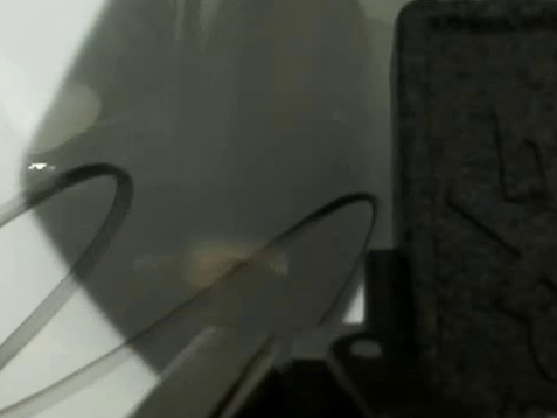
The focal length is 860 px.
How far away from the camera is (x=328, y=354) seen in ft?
0.40

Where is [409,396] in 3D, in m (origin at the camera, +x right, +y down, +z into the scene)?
(0.016, 0.024, 0.106)

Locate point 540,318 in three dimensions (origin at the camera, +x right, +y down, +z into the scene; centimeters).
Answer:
(4.7, 2.0, 14.9)

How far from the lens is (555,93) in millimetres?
161

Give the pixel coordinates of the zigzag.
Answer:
[30,321]

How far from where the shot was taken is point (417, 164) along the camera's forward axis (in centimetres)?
15.7

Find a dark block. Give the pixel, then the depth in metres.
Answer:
[528, 179], 0.156 metres

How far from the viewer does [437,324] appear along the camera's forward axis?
0.15 metres

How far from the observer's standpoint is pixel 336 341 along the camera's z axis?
12.5cm

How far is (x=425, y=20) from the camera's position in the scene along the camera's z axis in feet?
0.55

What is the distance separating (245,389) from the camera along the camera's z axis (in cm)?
11.2

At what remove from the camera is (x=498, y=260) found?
0.499 feet
